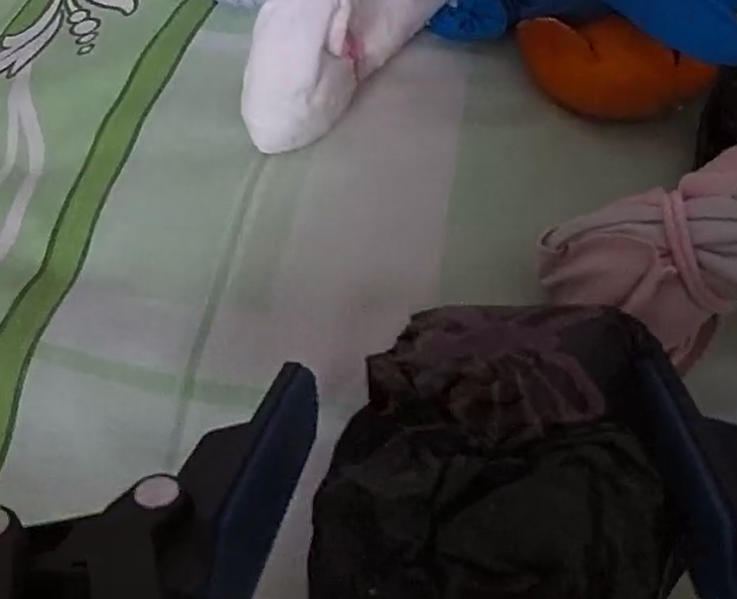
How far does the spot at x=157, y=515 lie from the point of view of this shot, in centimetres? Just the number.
7.6
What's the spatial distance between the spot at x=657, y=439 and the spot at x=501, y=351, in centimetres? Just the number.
3.1
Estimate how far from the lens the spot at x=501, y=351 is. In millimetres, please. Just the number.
98
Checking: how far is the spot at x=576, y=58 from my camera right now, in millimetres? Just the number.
167
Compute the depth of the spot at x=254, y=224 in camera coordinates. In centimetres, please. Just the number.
16.4
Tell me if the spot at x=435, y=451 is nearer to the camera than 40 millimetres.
Nope
